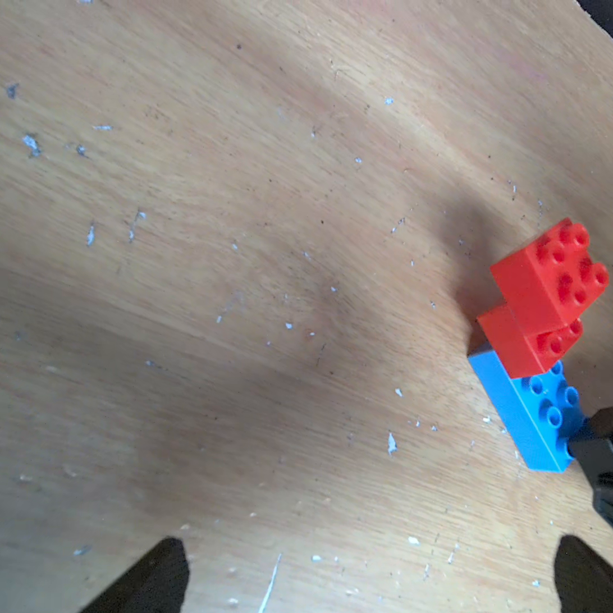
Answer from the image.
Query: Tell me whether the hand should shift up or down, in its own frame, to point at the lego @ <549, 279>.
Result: Go up.
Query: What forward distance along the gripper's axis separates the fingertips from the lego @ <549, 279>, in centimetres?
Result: I'd say 7.6 cm.
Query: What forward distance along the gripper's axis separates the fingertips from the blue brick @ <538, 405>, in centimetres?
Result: I'd say 8.5 cm.
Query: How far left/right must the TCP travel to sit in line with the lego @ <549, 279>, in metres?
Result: My estimate is 0.072 m to the right.
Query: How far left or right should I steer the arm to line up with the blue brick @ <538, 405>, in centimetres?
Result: About 8.4 cm to the right, I think.
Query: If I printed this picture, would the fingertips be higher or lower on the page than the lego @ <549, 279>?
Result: The fingertips are lower in the picture.
